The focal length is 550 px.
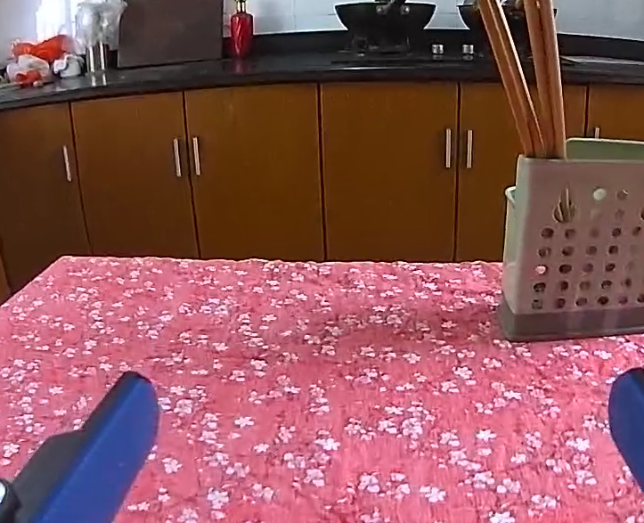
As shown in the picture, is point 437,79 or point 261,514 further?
point 437,79

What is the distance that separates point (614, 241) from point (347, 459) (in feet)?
0.790

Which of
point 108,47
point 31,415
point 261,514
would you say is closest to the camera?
point 261,514

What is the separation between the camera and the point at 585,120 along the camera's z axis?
1391mm

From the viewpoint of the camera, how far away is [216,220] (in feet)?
5.217

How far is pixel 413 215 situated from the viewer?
1544 millimetres

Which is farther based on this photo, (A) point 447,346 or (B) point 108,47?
(B) point 108,47

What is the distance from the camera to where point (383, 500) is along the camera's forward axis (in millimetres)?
264

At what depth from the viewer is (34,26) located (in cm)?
193.9

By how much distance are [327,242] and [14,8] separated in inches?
68.24

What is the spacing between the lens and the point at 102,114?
148.5 centimetres

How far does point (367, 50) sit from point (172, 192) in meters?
0.747

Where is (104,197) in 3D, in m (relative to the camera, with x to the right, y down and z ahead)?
(-0.673, -0.187, 1.587)

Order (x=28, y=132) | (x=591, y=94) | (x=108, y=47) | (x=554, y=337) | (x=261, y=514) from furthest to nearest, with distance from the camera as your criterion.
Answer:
1. (x=108, y=47)
2. (x=28, y=132)
3. (x=591, y=94)
4. (x=554, y=337)
5. (x=261, y=514)

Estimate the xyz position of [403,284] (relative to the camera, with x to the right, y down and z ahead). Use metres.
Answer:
(0.074, 0.021, 0.491)

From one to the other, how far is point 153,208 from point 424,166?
0.804m

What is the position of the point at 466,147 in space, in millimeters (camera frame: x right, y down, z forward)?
(396, -314, 1452)

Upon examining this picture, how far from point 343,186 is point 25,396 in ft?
4.090

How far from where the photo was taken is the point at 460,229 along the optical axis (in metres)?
1.551

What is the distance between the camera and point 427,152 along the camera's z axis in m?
1.468

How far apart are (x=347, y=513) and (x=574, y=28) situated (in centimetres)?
206.3

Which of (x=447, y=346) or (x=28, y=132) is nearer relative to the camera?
(x=447, y=346)

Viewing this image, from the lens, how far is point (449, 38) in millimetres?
1641
